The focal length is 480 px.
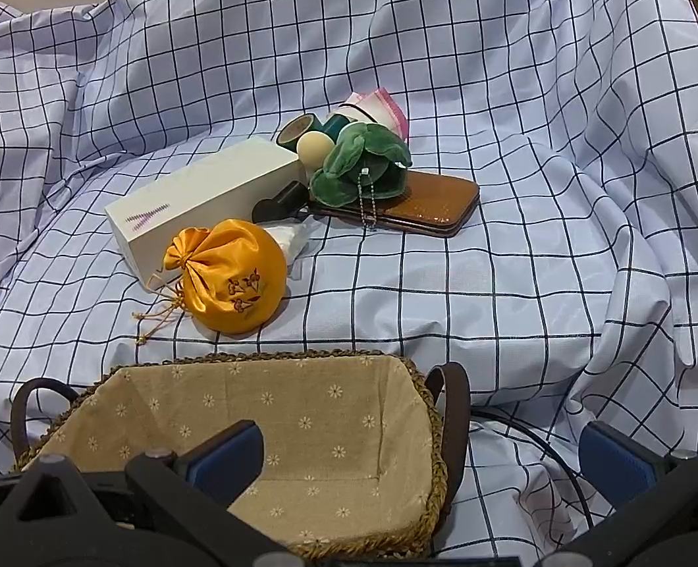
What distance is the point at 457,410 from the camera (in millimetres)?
233

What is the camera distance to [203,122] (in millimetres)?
651

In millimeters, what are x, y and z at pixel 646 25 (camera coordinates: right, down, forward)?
(251, -235, 333)

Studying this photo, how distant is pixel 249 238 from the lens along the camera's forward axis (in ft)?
1.133

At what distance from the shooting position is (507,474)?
0.307 m

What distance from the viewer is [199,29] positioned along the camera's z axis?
1.853 ft

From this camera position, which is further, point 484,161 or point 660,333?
point 484,161

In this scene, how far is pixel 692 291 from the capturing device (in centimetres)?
30.8

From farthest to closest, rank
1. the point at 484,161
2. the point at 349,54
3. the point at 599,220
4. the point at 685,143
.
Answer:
the point at 349,54
the point at 484,161
the point at 599,220
the point at 685,143

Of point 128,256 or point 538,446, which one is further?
point 128,256

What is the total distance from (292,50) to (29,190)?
387 mm

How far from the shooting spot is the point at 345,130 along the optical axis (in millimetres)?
420

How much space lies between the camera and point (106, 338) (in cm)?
37.7

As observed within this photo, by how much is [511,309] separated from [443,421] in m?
0.144

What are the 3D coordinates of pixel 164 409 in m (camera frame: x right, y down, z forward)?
(-0.144, 0.093, 0.352)

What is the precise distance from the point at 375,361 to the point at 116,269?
27.5cm

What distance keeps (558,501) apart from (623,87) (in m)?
0.348

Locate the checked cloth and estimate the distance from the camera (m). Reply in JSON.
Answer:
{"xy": [512, 279], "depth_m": 0.362}
